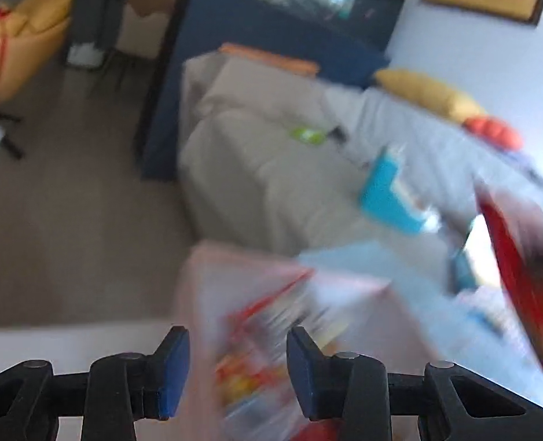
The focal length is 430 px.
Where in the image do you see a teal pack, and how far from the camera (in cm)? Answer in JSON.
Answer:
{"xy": [391, 192], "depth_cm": 98.9}

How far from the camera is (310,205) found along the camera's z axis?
97.7cm

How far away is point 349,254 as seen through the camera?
2.697ft

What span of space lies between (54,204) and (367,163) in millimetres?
1162

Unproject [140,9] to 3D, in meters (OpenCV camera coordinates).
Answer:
(-0.835, -1.402, 2.532)

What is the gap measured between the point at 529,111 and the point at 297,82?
0.899 m

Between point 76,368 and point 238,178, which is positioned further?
point 238,178

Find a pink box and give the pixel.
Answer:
(212, 279)

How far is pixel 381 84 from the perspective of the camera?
1.623 metres

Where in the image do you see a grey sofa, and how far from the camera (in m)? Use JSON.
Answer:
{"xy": [264, 151], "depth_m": 1.222}

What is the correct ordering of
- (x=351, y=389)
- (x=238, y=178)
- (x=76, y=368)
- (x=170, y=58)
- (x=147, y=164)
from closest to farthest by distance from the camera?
(x=351, y=389)
(x=76, y=368)
(x=238, y=178)
(x=170, y=58)
(x=147, y=164)

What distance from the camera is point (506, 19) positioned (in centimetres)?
139.0

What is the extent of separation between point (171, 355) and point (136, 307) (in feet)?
3.699

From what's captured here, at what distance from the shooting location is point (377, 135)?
1.632 metres

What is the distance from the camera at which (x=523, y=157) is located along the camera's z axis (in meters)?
1.223

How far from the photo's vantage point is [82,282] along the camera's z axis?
115.2 cm

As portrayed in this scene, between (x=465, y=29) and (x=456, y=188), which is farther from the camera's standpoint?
(x=465, y=29)

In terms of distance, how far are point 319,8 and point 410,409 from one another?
6.850 ft

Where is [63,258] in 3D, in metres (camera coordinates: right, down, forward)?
(-0.628, 0.113, 1.205)

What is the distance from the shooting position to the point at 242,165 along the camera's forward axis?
3.942 ft
